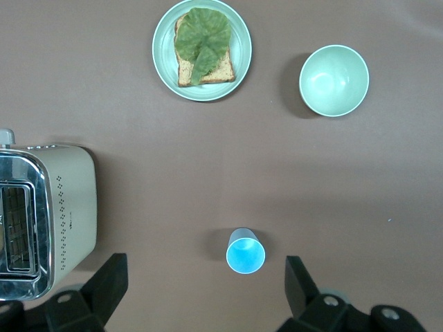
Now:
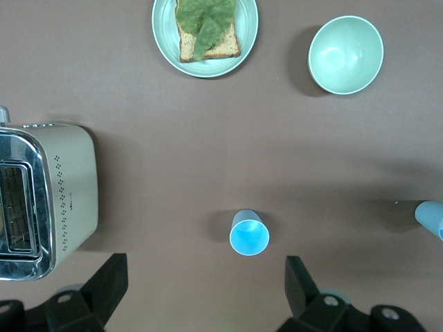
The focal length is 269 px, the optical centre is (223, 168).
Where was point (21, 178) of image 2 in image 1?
[23, 198]
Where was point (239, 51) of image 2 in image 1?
[234, 77]
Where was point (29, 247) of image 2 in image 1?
[28, 267]
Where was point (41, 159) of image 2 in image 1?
[43, 179]
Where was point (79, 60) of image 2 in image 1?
[82, 85]
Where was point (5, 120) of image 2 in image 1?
[10, 142]
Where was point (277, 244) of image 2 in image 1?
[273, 261]
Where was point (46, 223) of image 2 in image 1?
[46, 241]
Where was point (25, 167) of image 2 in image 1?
[28, 187]
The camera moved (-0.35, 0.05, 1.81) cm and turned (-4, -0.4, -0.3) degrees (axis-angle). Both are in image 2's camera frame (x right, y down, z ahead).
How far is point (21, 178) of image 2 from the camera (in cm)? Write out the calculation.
Match in image 1: (23, 198)
Lens distortion: small
With the camera's turn undone = (23, 198) rotated by (4, 0.4, 0.3) degrees = (27, 178)
Parallax in x = 27 - 21 = 6 px, too small to triangulate
Estimated depth ≈ 43.6 cm
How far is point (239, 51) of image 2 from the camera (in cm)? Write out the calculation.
Match in image 1: (234, 77)
Lens distortion: small
With the camera's turn undone = (234, 77) rotated by (4, 0.4, 0.3) degrees = (237, 56)
Parallax in y = 56 - 51 = 5 px, too small to triangulate
Estimated depth ≈ 51.4 cm
